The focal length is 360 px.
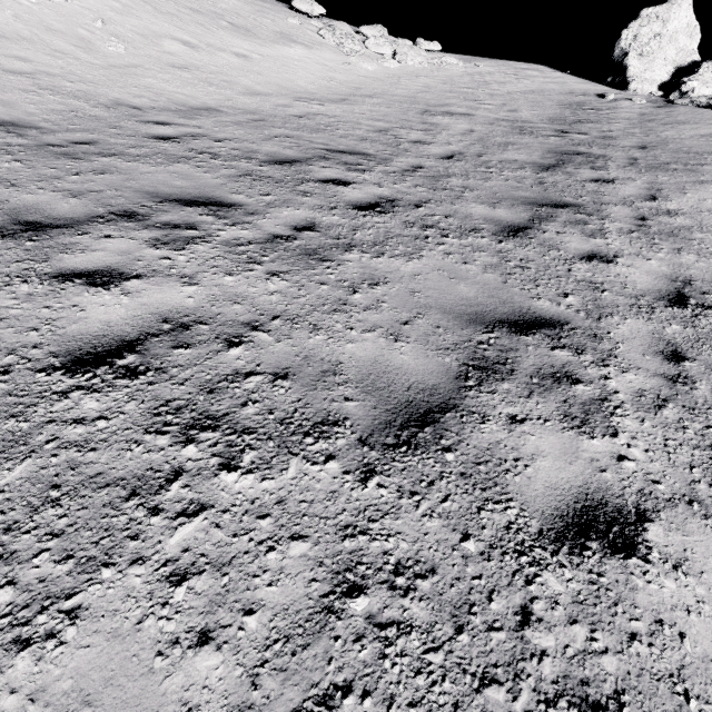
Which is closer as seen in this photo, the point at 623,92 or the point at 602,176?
the point at 602,176

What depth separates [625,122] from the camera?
1156cm

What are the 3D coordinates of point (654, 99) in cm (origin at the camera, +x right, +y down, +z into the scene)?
(1156, -992, 1377)

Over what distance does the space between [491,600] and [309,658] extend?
84cm

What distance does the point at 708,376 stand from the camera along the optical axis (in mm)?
3135

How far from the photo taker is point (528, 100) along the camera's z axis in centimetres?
1337

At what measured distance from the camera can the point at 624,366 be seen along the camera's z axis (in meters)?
3.10

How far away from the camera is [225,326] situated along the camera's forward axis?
288 centimetres

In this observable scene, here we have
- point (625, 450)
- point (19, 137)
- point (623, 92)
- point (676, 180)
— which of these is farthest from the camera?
point (623, 92)

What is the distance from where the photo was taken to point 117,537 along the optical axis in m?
1.64

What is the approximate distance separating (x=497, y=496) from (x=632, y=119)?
15573 millimetres

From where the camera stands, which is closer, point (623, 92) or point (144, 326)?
point (144, 326)

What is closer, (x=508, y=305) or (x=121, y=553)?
(x=121, y=553)

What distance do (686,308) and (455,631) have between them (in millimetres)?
4527

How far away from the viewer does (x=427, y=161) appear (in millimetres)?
7738

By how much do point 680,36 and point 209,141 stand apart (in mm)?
19745

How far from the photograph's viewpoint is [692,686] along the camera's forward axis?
4.89ft

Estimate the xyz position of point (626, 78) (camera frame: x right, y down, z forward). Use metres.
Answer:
(10.99, -11.26, 14.44)

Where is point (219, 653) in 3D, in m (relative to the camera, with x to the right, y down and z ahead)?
(-0.53, 1.16, 1.39)

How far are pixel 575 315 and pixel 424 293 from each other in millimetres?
1572

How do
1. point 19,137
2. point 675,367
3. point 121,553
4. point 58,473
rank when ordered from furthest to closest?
point 19,137
point 675,367
point 58,473
point 121,553

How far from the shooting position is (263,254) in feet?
12.6

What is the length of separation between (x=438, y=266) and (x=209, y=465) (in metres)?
3.26
